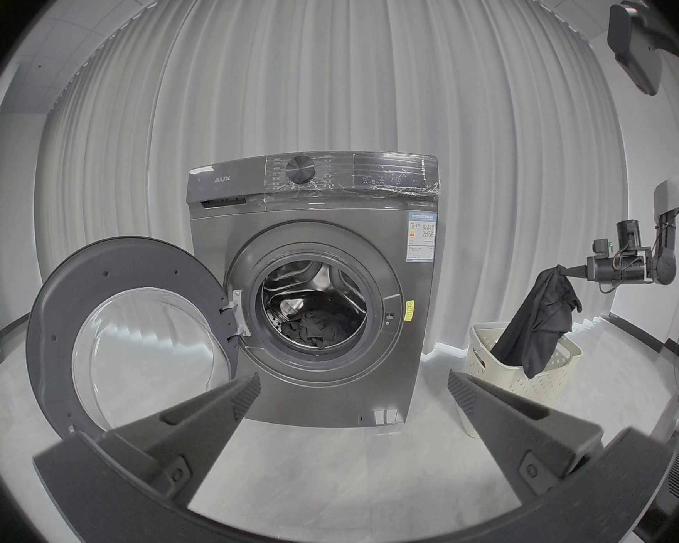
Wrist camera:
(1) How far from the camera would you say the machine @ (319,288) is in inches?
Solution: Roughly 30.8 inches from the viewpoint.
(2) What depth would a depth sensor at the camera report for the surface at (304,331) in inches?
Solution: It's about 26.0 inches away.
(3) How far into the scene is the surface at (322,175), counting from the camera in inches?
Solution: Somewhere near 15.4 inches.
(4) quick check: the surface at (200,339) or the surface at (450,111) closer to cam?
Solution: The surface at (200,339), I think.
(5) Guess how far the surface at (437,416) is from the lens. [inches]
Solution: Somewhere near 24.1 inches.
